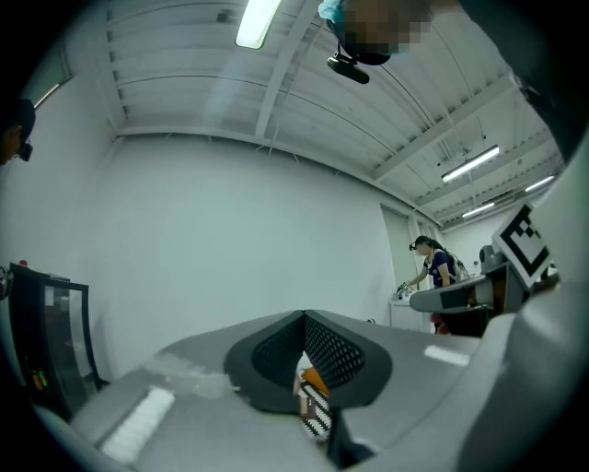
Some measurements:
From the lens, the spot at pixel (377,160) is about 1.89 meters away.
distance from the spot at pixel (402,172) to the spot at pixel (377,160) is roughly 0.67 meters
When the spot at pixel (248,189) and the spot at pixel (199,278) are compared by camera distance, the farther is the spot at pixel (248,189).
The z-distance from the camera to the spot at pixel (315,209) is 1.58 meters.
A string stretched from the spot at pixel (248,189) to the spot at pixel (223,205) would measure 0.31 meters.
In camera coordinates, the spot at pixel (224,178) has a depth of 1.23 meters.
